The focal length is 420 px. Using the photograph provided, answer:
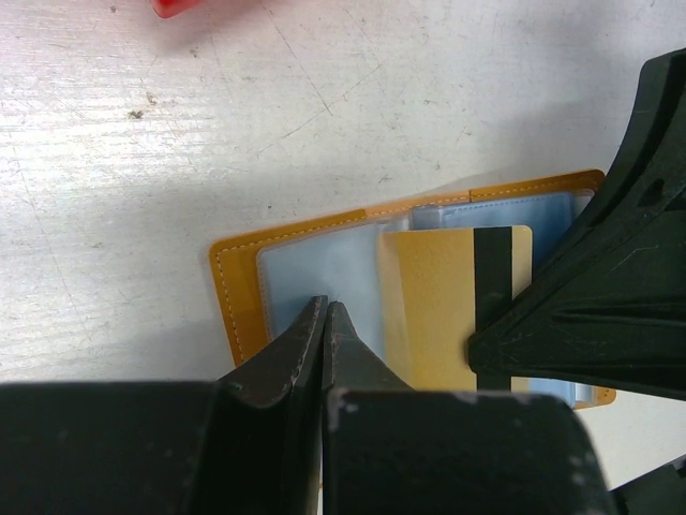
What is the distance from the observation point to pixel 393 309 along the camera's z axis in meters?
0.155

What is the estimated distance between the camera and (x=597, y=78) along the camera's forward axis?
0.641 ft

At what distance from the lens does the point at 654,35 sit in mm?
206

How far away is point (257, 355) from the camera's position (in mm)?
94

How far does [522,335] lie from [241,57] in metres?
0.130

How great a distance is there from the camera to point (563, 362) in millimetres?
143

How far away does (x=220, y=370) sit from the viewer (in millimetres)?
146

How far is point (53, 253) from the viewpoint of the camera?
121 millimetres

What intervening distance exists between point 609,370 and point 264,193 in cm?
12.9

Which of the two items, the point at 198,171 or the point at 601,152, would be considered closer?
the point at 198,171

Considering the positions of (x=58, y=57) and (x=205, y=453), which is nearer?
(x=205, y=453)

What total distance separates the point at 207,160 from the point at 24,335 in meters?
0.074

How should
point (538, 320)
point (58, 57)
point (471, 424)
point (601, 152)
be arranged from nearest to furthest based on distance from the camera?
point (471, 424) < point (58, 57) < point (538, 320) < point (601, 152)

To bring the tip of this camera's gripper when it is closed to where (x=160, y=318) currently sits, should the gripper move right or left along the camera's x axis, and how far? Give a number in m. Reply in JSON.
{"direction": "left", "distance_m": 0.053}

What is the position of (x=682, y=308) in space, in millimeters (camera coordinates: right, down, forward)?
(103, 14, 126)

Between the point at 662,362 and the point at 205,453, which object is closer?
the point at 205,453

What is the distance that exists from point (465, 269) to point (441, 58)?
8.3cm

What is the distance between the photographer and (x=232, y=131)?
0.135 m

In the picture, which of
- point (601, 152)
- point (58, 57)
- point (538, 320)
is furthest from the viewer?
point (601, 152)

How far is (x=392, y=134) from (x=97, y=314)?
11.8 cm

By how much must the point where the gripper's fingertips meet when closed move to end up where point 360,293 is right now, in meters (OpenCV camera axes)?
(0.012, -0.006, 0.008)

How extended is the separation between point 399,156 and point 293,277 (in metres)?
0.061

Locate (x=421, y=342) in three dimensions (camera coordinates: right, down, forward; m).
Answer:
(0.029, 0.029, 0.153)

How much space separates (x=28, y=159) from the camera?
4.53 inches

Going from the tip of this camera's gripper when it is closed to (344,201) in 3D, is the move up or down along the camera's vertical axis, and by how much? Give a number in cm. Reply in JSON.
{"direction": "up", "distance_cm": 3.9}

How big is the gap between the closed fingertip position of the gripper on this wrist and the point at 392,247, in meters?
0.032

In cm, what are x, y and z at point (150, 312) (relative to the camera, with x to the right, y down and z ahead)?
(-6.1, 1.6, 13.4)
